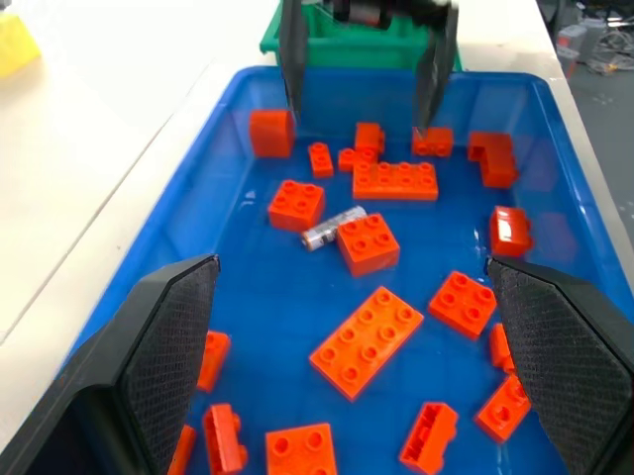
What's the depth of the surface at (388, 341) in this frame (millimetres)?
approximately 197 millimetres
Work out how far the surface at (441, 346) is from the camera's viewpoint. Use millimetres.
approximately 203 millimetres
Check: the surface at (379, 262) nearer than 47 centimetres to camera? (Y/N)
Y
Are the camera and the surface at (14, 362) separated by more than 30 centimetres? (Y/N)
N
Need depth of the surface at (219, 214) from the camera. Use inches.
approximately 10.4 inches
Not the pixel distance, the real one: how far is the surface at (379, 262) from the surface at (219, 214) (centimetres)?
approximately 11.2 centimetres
